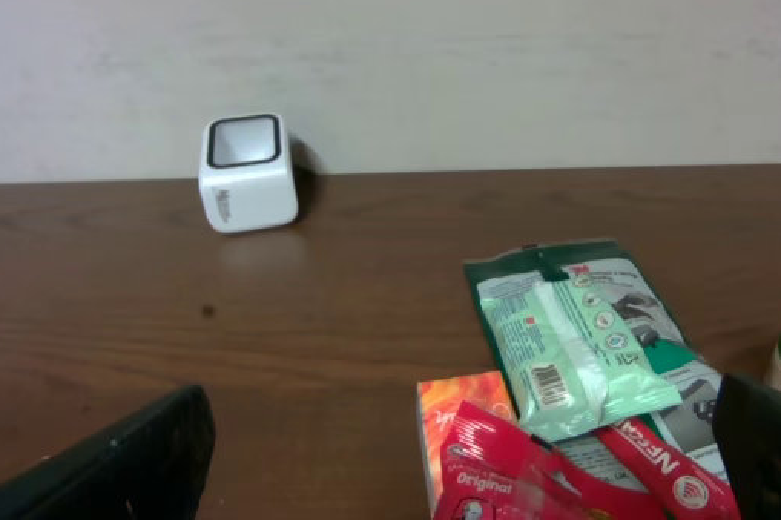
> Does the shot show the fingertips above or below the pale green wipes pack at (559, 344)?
In the shot, the fingertips are below the pale green wipes pack at (559, 344).
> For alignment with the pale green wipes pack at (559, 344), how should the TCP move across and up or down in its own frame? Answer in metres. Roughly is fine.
The in-plane displacement from the gripper axis to the pale green wipes pack at (559, 344) amounts to 0.06 m right and 0.10 m down.
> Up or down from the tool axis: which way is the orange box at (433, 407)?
For pointing at the orange box at (433, 407), the required vertical shift in gripper coordinates is down.
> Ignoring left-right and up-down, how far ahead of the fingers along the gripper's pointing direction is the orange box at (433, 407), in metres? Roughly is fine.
The gripper's remaining advance to be level with the orange box at (433, 407) is 0.14 m.
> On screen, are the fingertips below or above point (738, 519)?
The fingertips appear above point (738, 519) in the 2D image.
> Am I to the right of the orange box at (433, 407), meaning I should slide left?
yes
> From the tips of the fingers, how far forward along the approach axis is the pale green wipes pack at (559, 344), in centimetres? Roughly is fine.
Along where the gripper points, the separation between its tips and the pale green wipes pack at (559, 344) is 17 cm.
